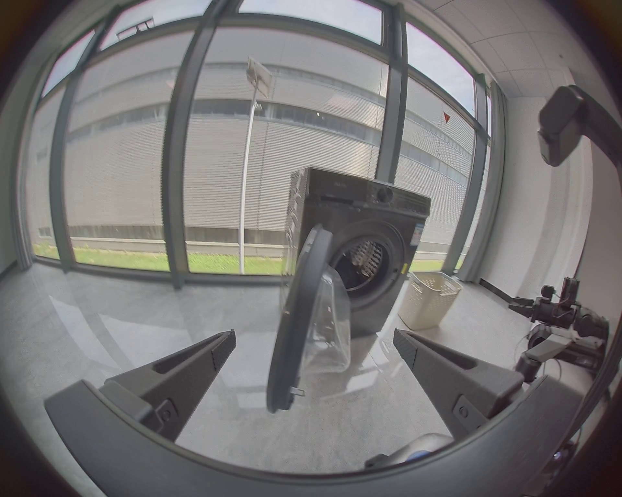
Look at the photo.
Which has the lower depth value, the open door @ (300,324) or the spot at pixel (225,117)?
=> open door @ (300,324)
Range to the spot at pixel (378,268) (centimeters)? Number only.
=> 78.6
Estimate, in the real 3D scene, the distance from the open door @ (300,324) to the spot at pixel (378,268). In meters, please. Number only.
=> 0.667
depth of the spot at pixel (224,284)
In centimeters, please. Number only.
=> 119.4
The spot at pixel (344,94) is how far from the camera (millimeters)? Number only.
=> 952
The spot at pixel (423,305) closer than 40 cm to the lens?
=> No
